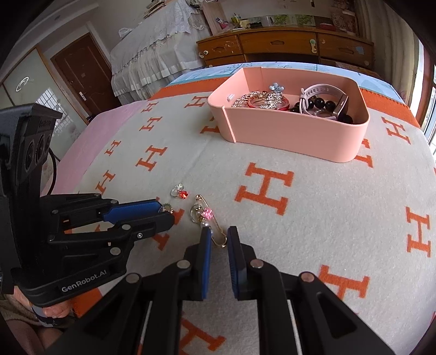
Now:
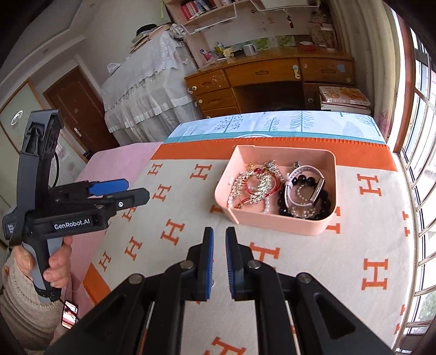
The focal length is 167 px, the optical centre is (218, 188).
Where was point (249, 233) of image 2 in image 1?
[249, 152]
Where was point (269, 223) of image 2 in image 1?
[279, 134]
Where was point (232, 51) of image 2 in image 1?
[249, 22]
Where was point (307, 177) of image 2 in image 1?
[325, 100]
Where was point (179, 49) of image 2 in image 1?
[194, 16]
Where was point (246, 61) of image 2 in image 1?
[262, 29]
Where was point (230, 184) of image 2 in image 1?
[230, 100]
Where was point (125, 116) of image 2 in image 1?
[131, 79]
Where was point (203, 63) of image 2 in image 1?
[217, 31]
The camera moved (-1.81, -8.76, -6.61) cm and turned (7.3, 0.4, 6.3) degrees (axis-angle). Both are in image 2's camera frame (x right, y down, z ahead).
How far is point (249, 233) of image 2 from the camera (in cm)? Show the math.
Match in image 1: (249, 152)
Lens distortion: small
Without the rotation = (249, 152) rotated by (-7.3, -0.4, -6.3) degrees = (244, 171)
Parallax in y = 171 − 233 = -62 px
Pixels from centre = 171 − 188 = -17 px
Depth = (focal length × move down − pixels from centre × move ahead) / parallax = (167 × (-8.76) − (-17) × (-6.61)) / (-62) = (-1462.92 − 112.37) / (-62) = -1575.29 / (-62) = 25.4 cm
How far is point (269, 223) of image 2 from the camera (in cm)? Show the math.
Match in image 1: (279, 134)
Lens distortion: too large to triangulate
Depth by eye ≈ 21.8 cm
